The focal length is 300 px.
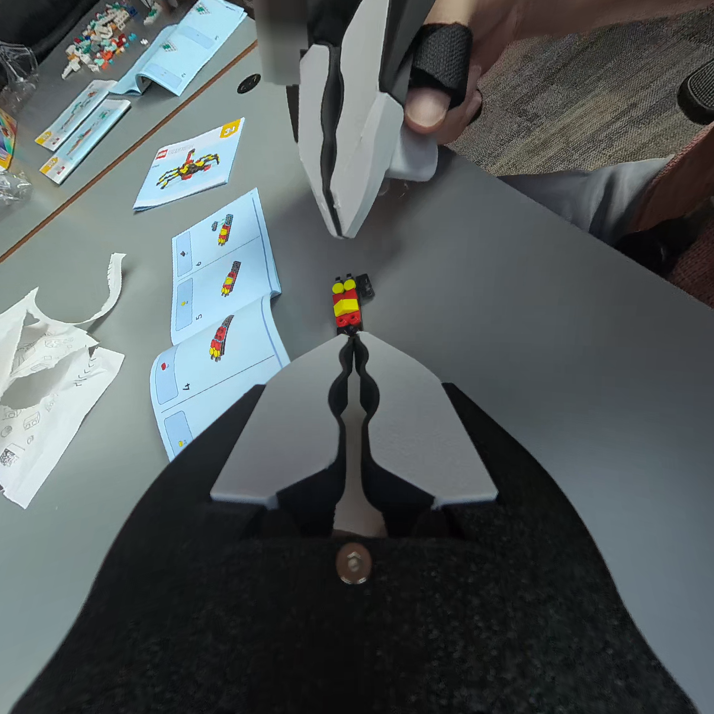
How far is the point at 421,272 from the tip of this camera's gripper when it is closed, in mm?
80

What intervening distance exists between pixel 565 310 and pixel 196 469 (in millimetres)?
177

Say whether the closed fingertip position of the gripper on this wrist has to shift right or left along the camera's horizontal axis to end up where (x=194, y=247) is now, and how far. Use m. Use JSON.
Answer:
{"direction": "left", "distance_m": 0.156}

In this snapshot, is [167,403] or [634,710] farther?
[167,403]

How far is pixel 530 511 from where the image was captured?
2.39 inches

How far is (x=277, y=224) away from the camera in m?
0.260

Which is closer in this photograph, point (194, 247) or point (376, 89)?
point (376, 89)

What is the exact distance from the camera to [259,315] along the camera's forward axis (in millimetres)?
196

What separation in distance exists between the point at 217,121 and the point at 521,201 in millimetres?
381

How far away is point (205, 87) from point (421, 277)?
467mm

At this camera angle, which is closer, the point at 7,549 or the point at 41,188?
the point at 7,549

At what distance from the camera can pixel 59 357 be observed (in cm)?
25.9

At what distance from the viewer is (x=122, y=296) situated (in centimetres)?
30.0

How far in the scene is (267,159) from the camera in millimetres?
301

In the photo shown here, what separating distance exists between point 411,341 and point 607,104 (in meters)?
1.459

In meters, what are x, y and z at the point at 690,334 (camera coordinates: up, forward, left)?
(0.010, 0.134, -0.149)

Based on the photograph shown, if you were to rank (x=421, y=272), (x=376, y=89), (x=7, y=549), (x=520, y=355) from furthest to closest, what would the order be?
1. (x=7, y=549)
2. (x=421, y=272)
3. (x=520, y=355)
4. (x=376, y=89)

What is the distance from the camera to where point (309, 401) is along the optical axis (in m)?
0.088

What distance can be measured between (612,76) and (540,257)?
1.512 m

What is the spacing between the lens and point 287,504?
0.211 feet

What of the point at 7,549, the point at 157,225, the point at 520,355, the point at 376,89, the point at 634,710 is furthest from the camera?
the point at 157,225

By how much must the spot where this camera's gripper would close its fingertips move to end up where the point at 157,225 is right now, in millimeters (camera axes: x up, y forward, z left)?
(134, 184, 217)

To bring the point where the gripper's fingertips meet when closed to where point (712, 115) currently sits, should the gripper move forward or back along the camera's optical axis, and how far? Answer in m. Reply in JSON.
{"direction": "forward", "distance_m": 0.140}

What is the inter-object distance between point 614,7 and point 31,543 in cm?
51.5

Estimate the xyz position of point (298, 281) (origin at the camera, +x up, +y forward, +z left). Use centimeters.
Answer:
(5.7, 22.8, 4.4)

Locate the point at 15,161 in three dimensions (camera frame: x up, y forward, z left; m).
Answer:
(0.388, 0.594, 0.677)

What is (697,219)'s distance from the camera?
150 millimetres
